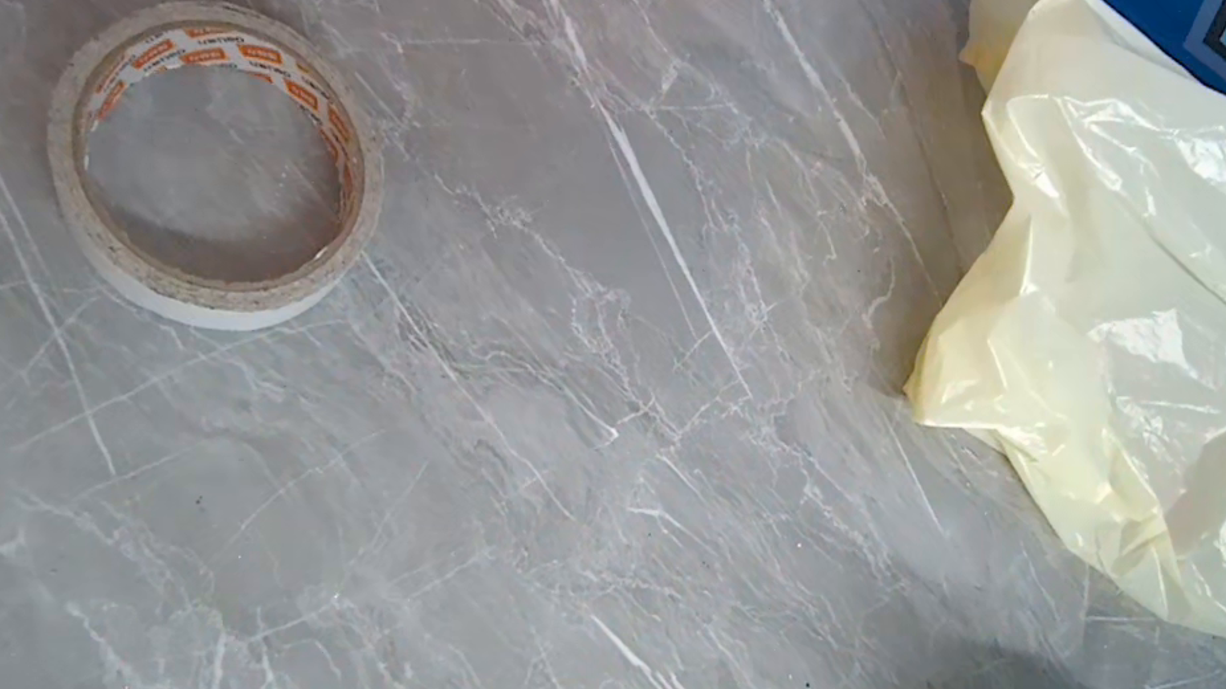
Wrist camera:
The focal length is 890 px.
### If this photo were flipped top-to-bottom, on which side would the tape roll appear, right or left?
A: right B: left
B

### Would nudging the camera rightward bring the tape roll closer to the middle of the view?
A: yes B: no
B

